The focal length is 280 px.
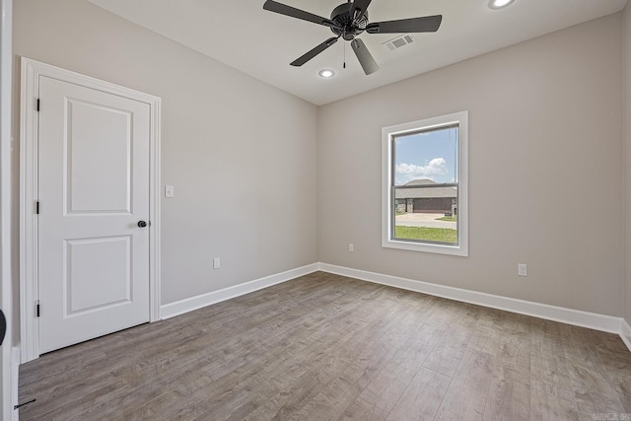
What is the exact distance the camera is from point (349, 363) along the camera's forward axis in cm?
206

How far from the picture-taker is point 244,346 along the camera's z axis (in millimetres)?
2299

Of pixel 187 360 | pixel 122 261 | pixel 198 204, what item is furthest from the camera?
pixel 198 204

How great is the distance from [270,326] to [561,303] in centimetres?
286

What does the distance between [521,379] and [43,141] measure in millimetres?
3886

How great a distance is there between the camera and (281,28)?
2.65m

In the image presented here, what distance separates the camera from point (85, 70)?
7.67ft

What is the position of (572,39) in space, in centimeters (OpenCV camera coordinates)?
(245, -163, 264)

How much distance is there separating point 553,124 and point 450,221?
1.41 meters

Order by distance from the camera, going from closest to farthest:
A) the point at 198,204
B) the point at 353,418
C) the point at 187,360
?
1. the point at 353,418
2. the point at 187,360
3. the point at 198,204

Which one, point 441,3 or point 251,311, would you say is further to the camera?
point 251,311

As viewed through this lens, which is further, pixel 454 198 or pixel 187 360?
pixel 454 198

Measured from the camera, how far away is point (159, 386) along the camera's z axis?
5.93 feet

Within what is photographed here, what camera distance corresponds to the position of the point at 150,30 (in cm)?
270

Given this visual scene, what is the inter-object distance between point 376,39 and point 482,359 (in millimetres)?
3041

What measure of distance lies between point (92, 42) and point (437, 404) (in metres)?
3.77

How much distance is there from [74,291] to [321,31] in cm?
320

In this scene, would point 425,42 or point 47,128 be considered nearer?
point 47,128

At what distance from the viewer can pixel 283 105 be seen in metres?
4.11

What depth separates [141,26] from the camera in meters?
2.64

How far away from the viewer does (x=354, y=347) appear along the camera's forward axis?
2.27 meters

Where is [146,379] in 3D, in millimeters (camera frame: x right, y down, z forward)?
(-1152, 1148, 1884)

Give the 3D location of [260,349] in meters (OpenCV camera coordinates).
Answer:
(-0.45, 1.13, 2.26)
